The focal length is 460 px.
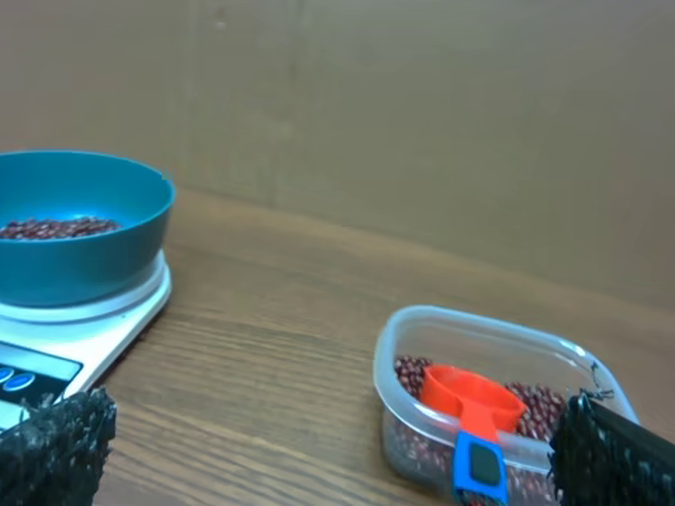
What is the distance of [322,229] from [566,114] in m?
0.32

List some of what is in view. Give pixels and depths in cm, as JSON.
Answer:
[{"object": "tub", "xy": [511, 350], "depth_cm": 33.7}]

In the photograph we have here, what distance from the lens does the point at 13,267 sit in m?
0.28

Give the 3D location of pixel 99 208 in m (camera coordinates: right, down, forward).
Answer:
(-0.219, -0.041, 0.418)

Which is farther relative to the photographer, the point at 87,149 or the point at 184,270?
the point at 87,149

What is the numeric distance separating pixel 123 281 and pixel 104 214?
0.12 m

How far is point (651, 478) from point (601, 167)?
55.8cm

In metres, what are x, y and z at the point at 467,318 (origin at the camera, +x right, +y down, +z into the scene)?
(0.096, 0.048, 0.337)

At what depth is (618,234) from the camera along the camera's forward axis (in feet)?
1.86

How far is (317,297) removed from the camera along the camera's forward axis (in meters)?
0.46

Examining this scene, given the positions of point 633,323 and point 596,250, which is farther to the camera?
point 596,250

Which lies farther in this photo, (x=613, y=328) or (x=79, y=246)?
(x=613, y=328)

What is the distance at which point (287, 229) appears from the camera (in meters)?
0.59

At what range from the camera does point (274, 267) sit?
1.630ft

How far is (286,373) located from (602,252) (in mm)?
449

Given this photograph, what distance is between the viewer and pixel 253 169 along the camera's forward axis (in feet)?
2.06

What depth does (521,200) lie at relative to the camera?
573 mm

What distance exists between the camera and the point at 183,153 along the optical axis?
0.64m
